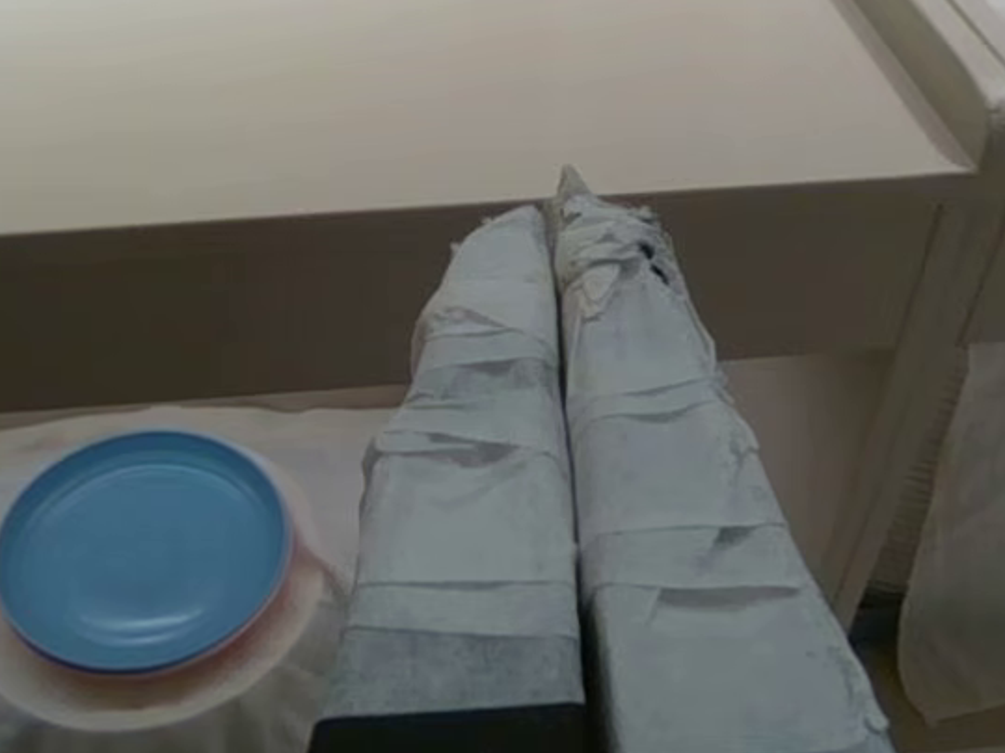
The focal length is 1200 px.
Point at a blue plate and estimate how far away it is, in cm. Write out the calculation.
Pixel: (146, 527)
Opposite edges: (7, 618), (274, 485)
Apparent size = sqrt((274 - 7)^2 + (618 - 485)^2) = 298 px
True size: about 18.7 cm
Distance from the camera = focal length * true size / apparent size = 1200 * 18.7 / 298 = 75.3 cm
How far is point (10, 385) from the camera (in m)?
0.462
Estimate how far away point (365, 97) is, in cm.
47.6
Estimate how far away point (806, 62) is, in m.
0.495
